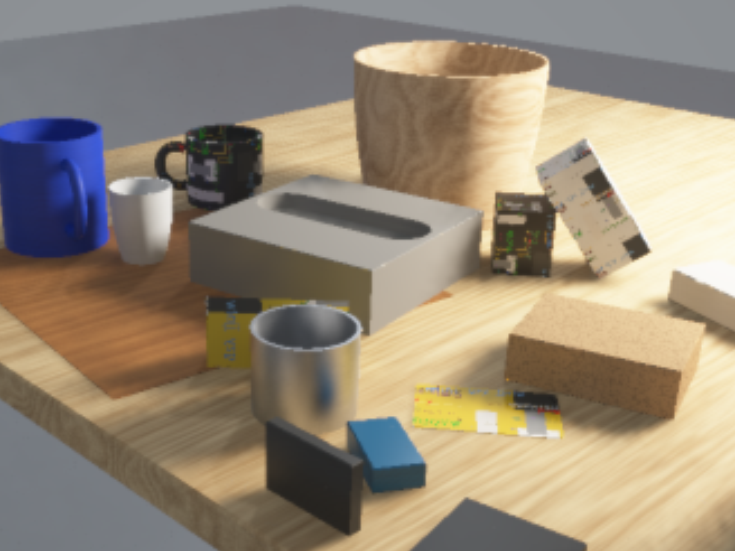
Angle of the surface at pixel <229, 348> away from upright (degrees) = 0
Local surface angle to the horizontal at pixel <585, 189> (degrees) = 90
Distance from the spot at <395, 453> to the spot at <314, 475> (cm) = 5.8
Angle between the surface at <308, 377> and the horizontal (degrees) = 89
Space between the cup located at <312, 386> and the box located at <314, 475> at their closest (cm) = 5.1
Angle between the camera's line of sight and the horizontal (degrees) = 22
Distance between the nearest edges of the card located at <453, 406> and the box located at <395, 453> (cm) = 1.9
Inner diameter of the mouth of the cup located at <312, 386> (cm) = 6.0
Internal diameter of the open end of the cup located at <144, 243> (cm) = 4.7
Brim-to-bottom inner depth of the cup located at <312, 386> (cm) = 5.2
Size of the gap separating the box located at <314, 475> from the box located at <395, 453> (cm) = 2.8
